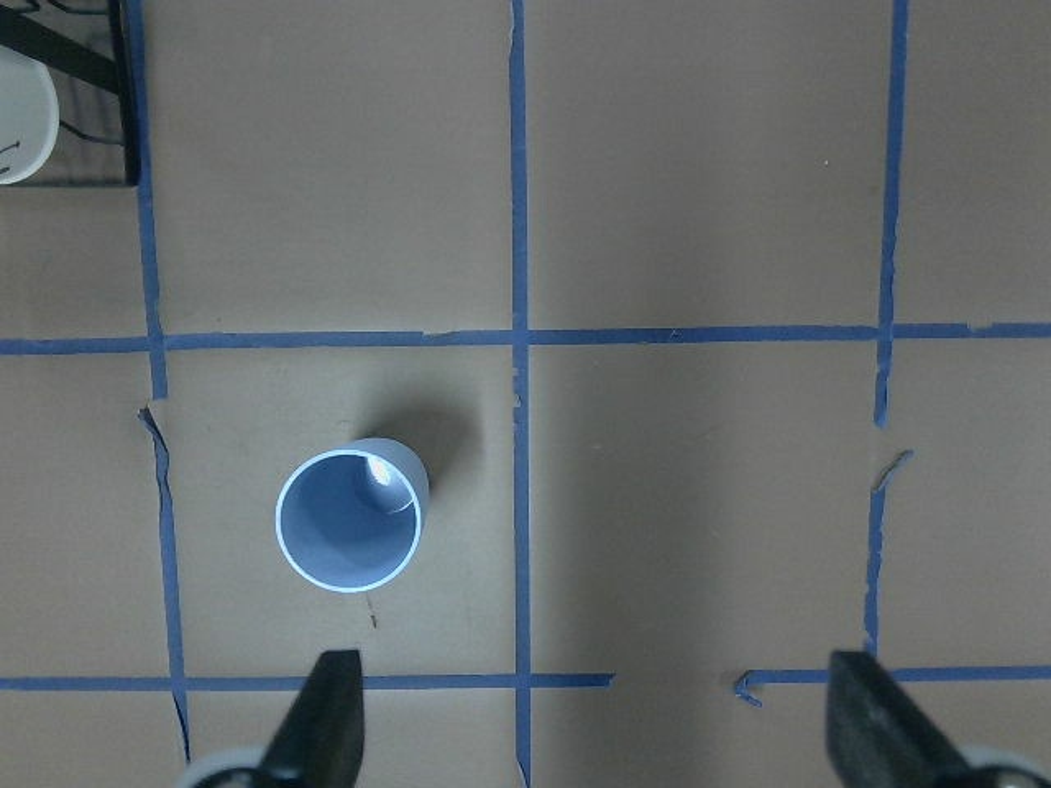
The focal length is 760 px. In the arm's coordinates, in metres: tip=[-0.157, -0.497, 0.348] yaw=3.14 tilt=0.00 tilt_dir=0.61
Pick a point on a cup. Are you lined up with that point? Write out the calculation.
Cup: at (352, 504)
Spot straight below the gripper: (550, 425)
Gap right in the image ≈ -0.134 m
Gap up in the image ≈ -0.051 m
Image right, in the arm's axes = (cos(yaw), sin(yaw)) = (cos(3.14), sin(3.14)) = (-1.000, 0.002)
Image up, in the arm's axes = (-sin(yaw), cos(yaw)) = (-0.002, -1.000)
Move = gap right · image right + gap up · image up = -0.134 · (-1.000, 0.002) + (-0.051) · (-0.002, -1.000) = (0.134, 0.051) m
Target = tip + move = (-0.157, -0.497) + (0.134, 0.051) = (-0.023, -0.446) m
Length of the move = √(0.134² + 0.051²) = 0.143 m
Lined up (within 0.02 m)? 0.143 ≥ 0.02, so no
